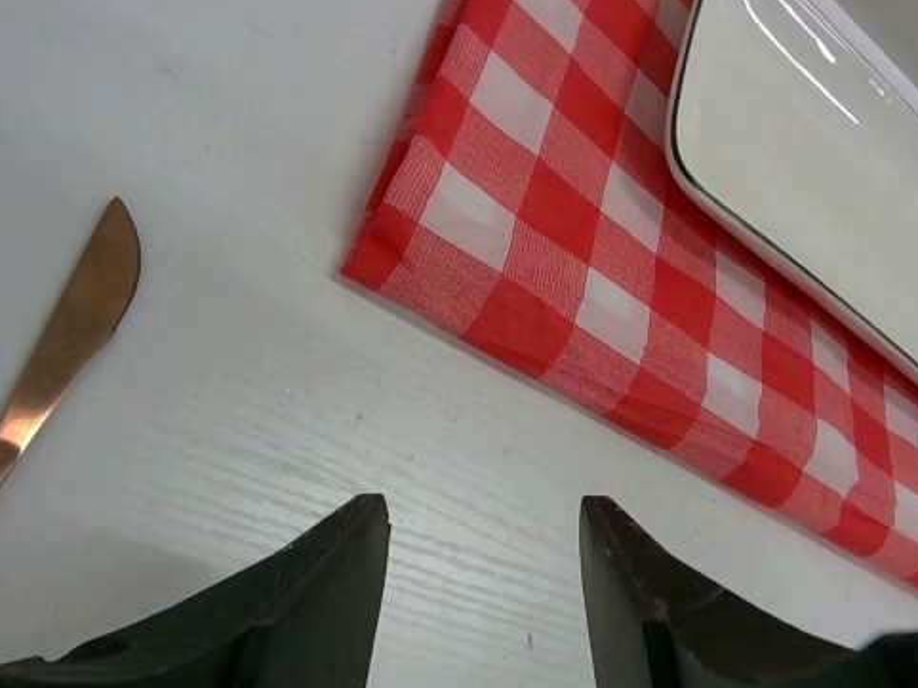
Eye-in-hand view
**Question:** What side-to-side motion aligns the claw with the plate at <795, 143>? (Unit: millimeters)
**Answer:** Right by 147 millimeters.

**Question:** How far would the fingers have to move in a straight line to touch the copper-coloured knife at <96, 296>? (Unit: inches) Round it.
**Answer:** Approx. 5 inches.

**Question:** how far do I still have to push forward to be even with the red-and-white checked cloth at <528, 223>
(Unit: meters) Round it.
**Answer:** Approx. 0.14 meters.

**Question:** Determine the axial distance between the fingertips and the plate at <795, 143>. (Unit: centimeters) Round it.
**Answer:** Approx. 27 centimeters.

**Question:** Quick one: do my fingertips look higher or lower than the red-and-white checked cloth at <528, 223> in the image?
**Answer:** Lower.

